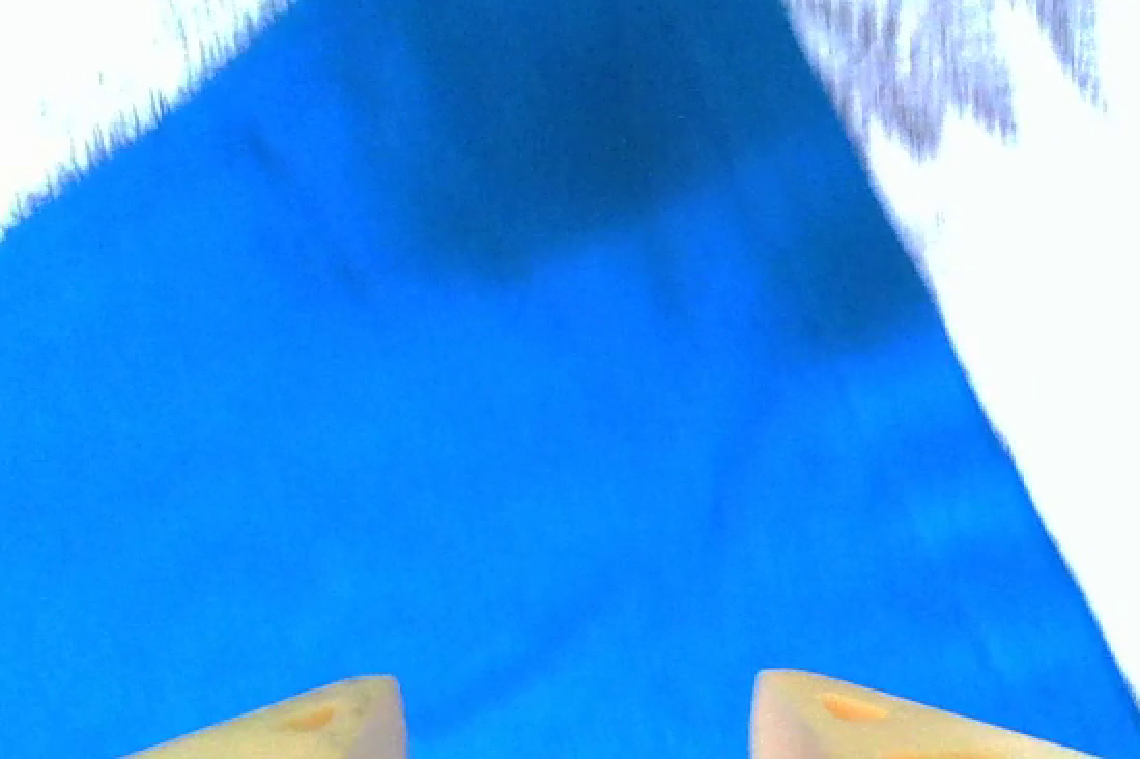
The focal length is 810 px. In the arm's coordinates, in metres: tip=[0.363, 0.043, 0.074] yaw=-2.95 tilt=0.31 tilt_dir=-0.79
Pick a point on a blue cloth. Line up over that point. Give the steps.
Blue cloth: at (492, 359)
Spot straight below the gripper: (631, 532)
Offset right in the picture ~ -0.025 m
Offset up in the picture ~ 0.032 m
Picture right, in the arm's axes = (cos(yaw), sin(yaw)) = (cos(-2.95), sin(-2.95)) = (-0.982, -0.190)
Picture up, in the arm's axes = (-sin(yaw), cos(yaw)) = (0.190, -0.982)
Move = offset right * picture right + offset up * picture up = -0.025 * (-0.982, -0.190) + 0.032 * (0.190, -0.982) = (0.031, -0.027) m
Goal = tip + move = (0.363, 0.043) + (0.031, -0.027) = (0.394, 0.016) m
Distance to move = sqrt(0.031**2 + (-0.027)**2) = 0.041 m
Lined up already (within 0.02 m)? 0.041 >= 0.02, so no
